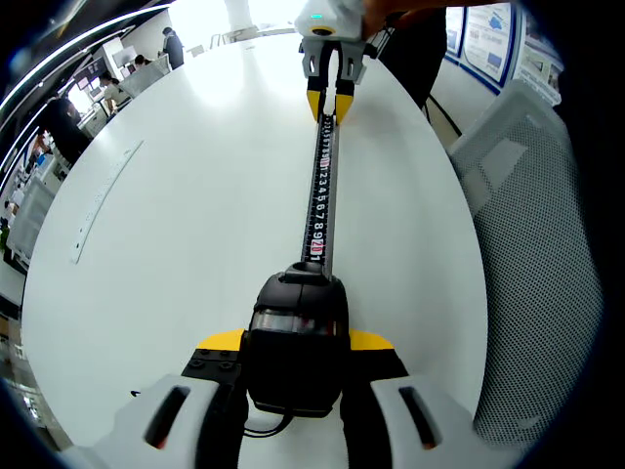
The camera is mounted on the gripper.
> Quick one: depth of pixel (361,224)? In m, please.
0.187
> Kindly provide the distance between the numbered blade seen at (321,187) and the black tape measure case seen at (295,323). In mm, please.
154
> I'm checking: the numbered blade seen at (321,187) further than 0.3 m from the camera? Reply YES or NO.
NO
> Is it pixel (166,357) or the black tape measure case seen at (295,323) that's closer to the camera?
black tape measure case seen at (295,323)
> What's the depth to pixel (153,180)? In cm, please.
24.0
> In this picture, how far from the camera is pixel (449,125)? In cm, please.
147.3
